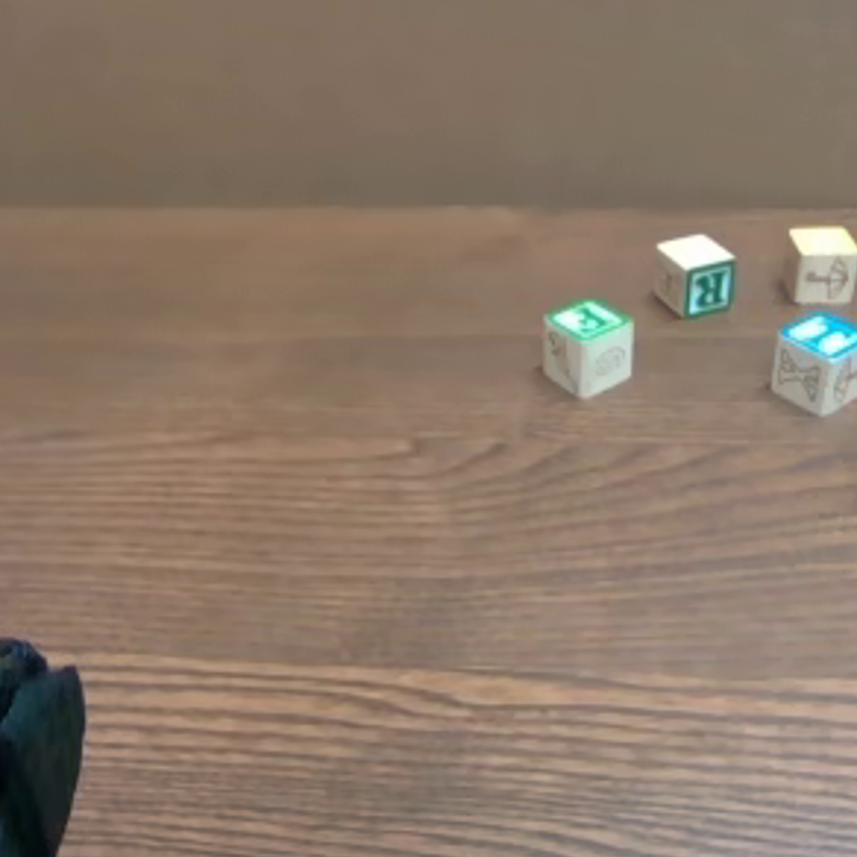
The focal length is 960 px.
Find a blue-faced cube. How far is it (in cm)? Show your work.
Pixel: (823, 344)
Opposite edges: (810, 409), (833, 318)
Size in the image = √((833 - 810)² + (409 - 318)²) = 94 px
True size ≈ 4.1 cm
Depth = focal length · true size / size in the image = 960 · 4.1 / 94 = 41.9 cm
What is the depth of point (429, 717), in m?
0.286
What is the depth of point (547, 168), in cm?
62.3
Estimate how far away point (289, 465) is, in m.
0.393
